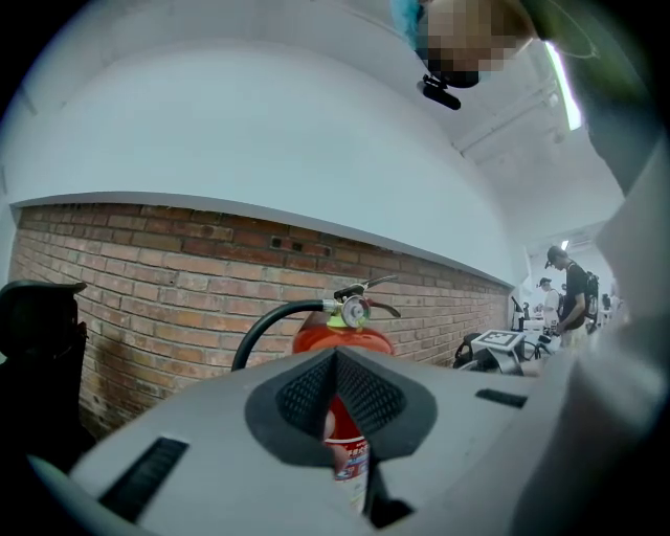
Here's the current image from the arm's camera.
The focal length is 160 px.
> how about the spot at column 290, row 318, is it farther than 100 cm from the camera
no
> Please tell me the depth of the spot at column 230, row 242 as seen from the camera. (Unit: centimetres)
Around 48.2 cm.
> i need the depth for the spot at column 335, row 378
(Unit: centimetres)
The spot at column 335, row 378 sits about 10.3 cm away.
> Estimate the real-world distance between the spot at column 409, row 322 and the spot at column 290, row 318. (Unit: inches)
Estimated: 23.1 in.
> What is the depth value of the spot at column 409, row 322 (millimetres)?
739 mm, roughly.
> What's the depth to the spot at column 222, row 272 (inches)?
It's 18.1 in away.
